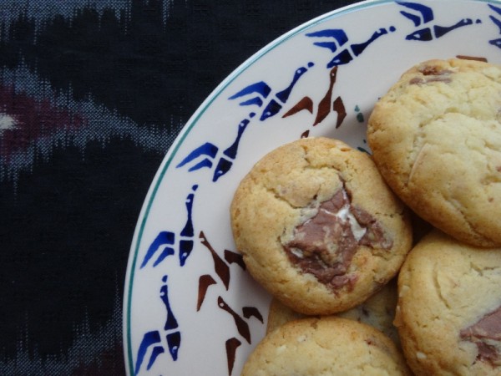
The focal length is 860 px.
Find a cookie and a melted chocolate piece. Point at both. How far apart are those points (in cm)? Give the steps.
Cookie: pixel (319, 226), depth ≈ 35.1 cm
Melted chocolate piece: pixel (335, 241), depth ≈ 34.9 cm
Difference in the image plane ≈ 0.9 cm
Depth difference = 35.1 - 34.9 = 0.2 cm
Straight-line distance = sqrt(difference in the image plane^2 + depth difference^2) = sqrt(0.9^2 + 0.2^2) = 0.9 cm
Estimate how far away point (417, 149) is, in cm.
34.2
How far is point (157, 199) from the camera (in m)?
0.366
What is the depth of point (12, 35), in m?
0.419
